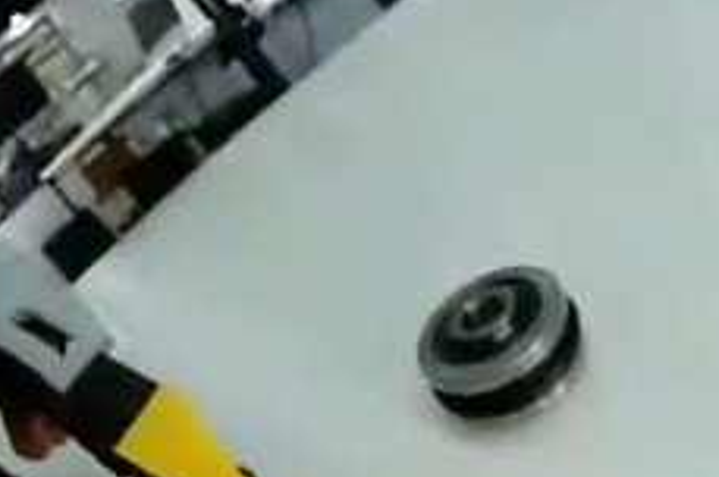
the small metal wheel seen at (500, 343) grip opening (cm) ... 4
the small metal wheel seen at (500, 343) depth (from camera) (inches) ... 6
